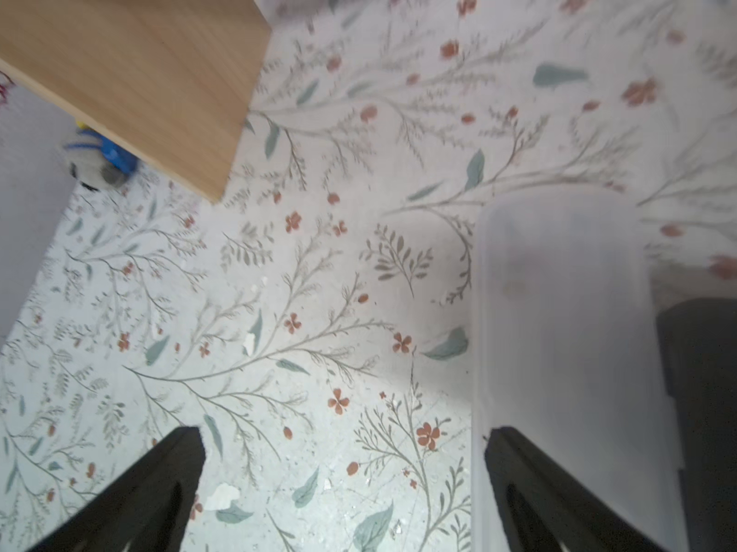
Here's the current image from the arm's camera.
> Which of these is closer to the viewer: point (368,320) or point (242,83)?
Point (368,320)
> Find the distance between point (675,30) and point (635,261).
136 mm
> which of point (600,478) and point (675,30) does the camera see from farther away
Point (675,30)
> How far into the scene is point (419,346), counting from the camera?
194 mm
> How much larger is the depth of point (495,186) than that of point (635,261)?
35 mm
> Measure point (368,320) to point (242,83), straight line.
266 mm
> From point (600,478), how far is point (419,346)?
98 mm
